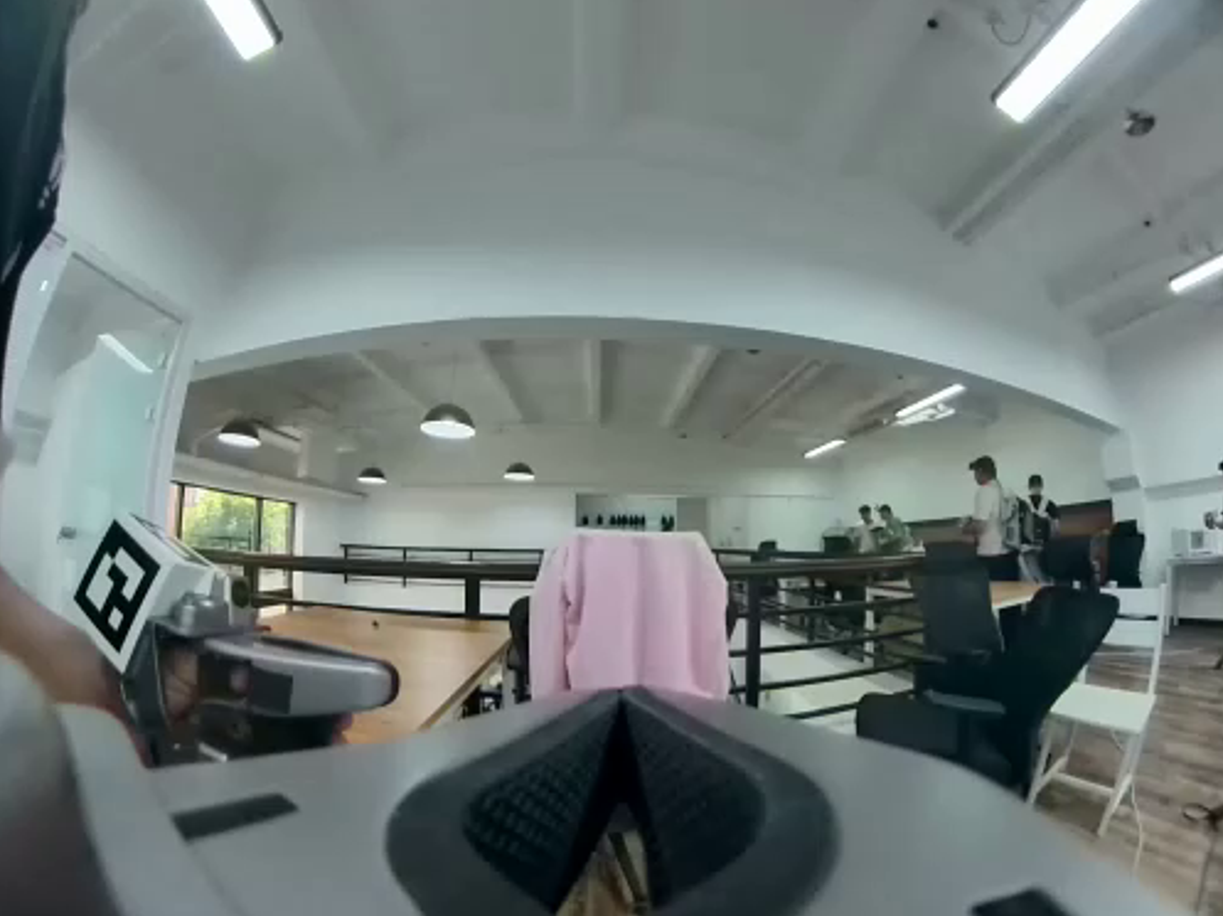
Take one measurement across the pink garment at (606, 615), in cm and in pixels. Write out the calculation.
Physical size ~ 38.5 cm
Edges: (532, 615), (724, 615)
Size in pixels = 724 - 532 = 192 px
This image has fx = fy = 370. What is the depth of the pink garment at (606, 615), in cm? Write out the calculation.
Distance from the camera = focal length * physical size / size in pixels = 370 * 38.5 / 192 = 74.2 cm
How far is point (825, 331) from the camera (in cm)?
180.2
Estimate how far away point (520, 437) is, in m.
6.149
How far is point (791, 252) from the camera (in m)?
1.867
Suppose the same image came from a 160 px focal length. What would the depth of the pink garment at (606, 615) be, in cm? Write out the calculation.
Distance from the camera = focal length * physical size / size in pixels = 160 * 38.5 / 192 = 32.1 cm
